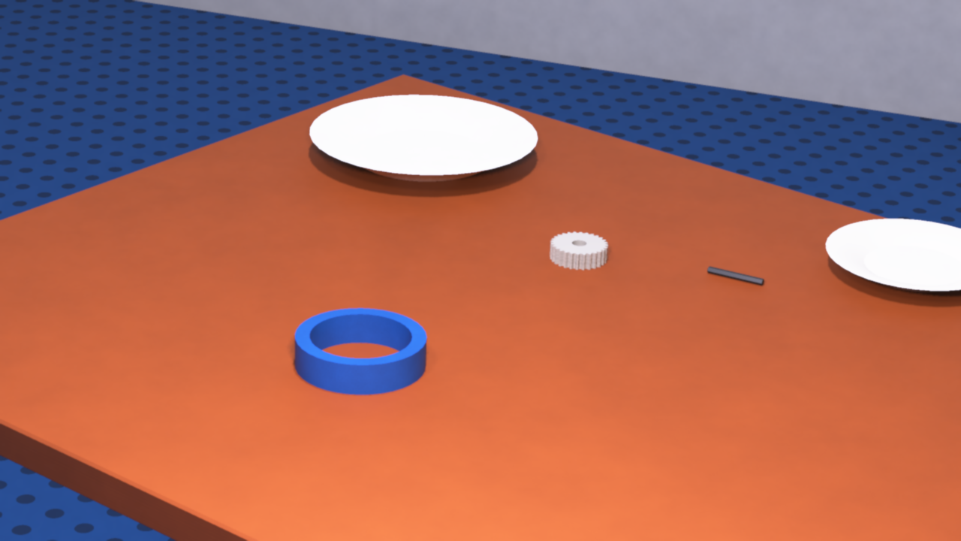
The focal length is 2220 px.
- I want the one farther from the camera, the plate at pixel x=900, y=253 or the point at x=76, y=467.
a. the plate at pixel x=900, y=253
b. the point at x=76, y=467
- a.
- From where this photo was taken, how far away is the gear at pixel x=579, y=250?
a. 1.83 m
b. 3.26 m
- a.
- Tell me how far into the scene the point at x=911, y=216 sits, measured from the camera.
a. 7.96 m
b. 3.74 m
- b.
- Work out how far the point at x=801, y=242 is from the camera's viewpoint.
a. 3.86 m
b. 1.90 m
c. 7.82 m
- b.
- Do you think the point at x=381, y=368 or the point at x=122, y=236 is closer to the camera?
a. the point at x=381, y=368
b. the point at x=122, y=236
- a.
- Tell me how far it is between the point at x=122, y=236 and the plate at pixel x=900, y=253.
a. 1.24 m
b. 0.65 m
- b.
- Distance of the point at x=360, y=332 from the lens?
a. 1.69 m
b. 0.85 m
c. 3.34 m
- a.
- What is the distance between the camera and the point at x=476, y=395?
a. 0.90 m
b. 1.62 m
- b.
